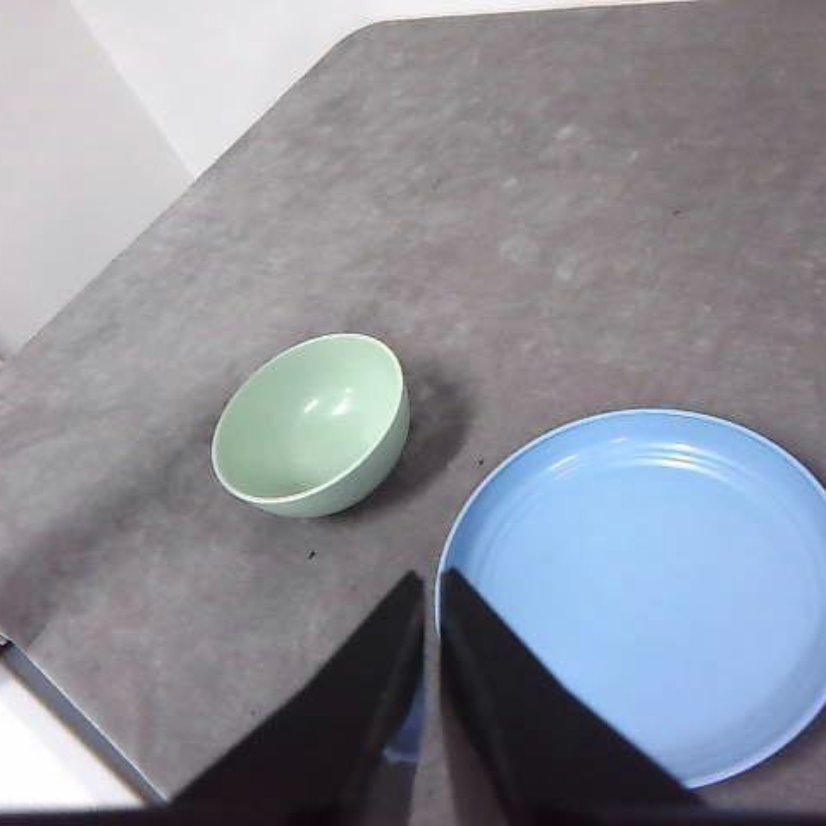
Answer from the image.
Query: how far is the bowl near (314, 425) in front of gripper along the direction its pointing
(in cm)
Result: ~41.2 centimetres.
Query: Where does the plate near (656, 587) sit, left or right, with respect to the gripper?
Result: Right.
Query: From the tips of the fingers, how far forward along the approach axis is the plate (cm)?
Result: ~22.7 centimetres.
